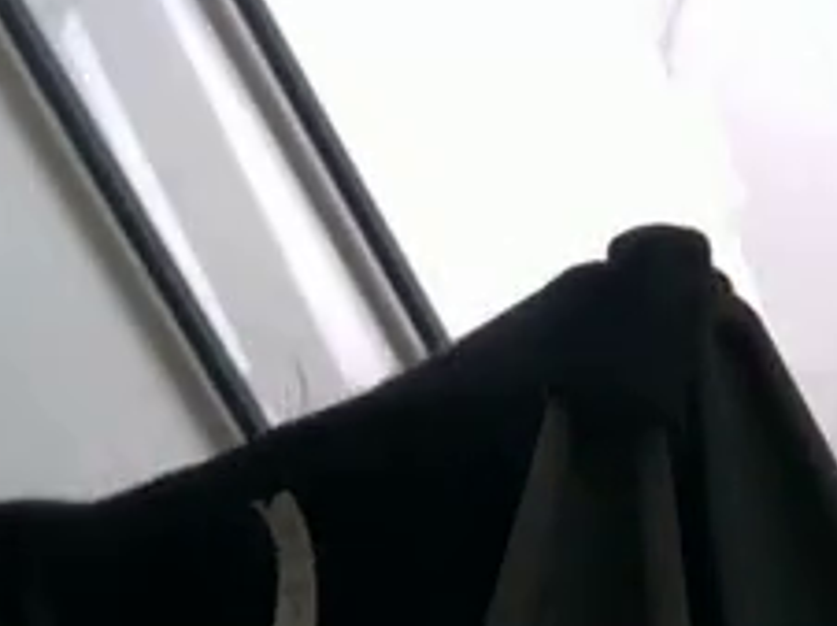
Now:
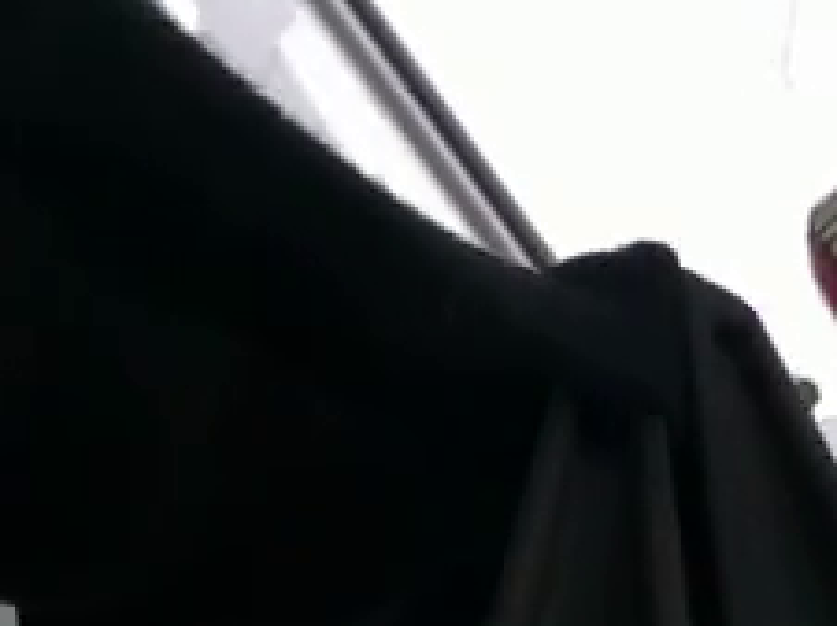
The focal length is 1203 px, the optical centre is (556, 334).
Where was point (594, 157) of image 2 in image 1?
[453, 132]
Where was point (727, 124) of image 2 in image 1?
[603, 114]
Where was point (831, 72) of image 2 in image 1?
[719, 71]
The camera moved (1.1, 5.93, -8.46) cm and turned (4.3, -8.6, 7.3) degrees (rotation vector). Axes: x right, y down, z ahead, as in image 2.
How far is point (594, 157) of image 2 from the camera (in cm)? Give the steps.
In image 1: (453, 132)
Lens distortion: small
Without the rotation = (453, 132) rotated by (-4.3, 8.6, -7.3) degrees = (615, 227)
Disparity in y = 227 - 157 = 70 px
Pixels from centre = 227 - 334 = -107 px
Depth = (focal length · move down - pixels from centre · move ahead) / disparity = (1203 · 5.93 - (-107) · (-8.46)) / 70 = (7133.79 - 905.22) / 70 = 6228.57 / 70 = 89.0 cm
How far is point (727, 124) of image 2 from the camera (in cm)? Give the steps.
In image 1: (603, 114)
Lens distortion: small
Without the rotation = (603, 114) rotated by (-4.3, 8.6, -7.3) degrees = (761, 188)
Disparity in y = 188 - 124 = 64 px
Pixels from centre = 188 - 334 = -146 px
Depth = (focal length · move down - pixels from centre · move ahead) / disparity = (1203 · 5.93 - (-146) · (-8.46)) / 64 = (7133.79 - 1235.16) / 64 = 5898.63 / 64 = 92.2 cm
